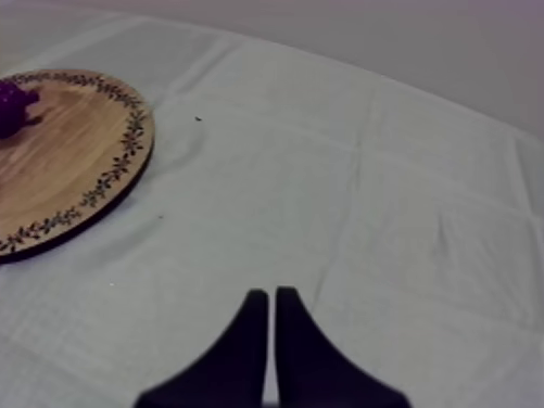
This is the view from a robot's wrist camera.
point x=384, y=71 vs the bare cloth at x=402, y=217 farther - point x=384, y=71
the wooden board z-depth - 329 mm
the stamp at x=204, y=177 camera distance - not found
